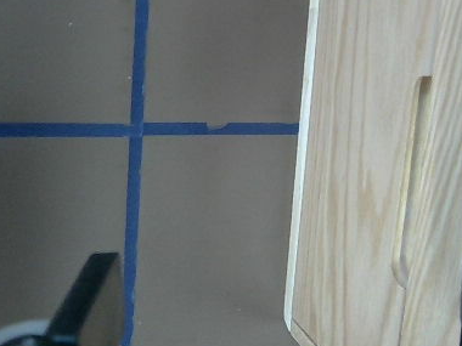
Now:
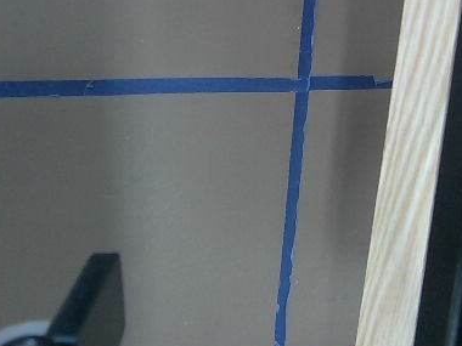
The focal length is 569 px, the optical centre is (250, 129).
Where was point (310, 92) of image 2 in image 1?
[144, 137]
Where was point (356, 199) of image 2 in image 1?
[198, 241]
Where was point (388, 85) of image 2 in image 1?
[222, 133]
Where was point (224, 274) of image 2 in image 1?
hidden
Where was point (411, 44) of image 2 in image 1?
moved
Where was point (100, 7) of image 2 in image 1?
out of view
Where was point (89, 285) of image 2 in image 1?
on the gripper
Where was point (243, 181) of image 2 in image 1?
[80, 221]
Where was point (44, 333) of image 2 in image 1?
on the gripper
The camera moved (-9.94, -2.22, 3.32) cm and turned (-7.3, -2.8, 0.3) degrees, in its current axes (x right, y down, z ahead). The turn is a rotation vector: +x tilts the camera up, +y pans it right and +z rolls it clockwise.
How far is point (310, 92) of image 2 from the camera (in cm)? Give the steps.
Match in image 1: (144, 137)
Lens distortion: small
Corrected for the turn = (144, 137) rotated by (7.3, 2.8, -0.3) degrees = (172, 65)
Shift in x = 172 - 310 = -138 px
Pixels from centre = 172 - 250 = -78 px
Depth = (focal length · move right - pixels from centre · move ahead) / shift = (569 · (-9.94) - (-78) · 3.32) / (-138) = (-5655.86 - (-258.96)) / (-138) = -5396.9 / (-138) = 39.1 cm
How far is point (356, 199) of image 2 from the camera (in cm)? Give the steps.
Match in image 1: (198, 241)
Lens distortion: small
Corrected for the turn = (198, 241) rotated by (7.3, 2.8, -0.3) degrees = (227, 167)
Shift in x = 227 - 356 = -129 px
Pixels from centre = 227 - 250 = -23 px
Depth = (focal length · move right - pixels from centre · move ahead) / shift = (569 · (-9.94) - (-23) · 3.32) / (-129) = (-5655.86 - (-76.36)) / (-129) = -5579.5 / (-129) = 43.3 cm
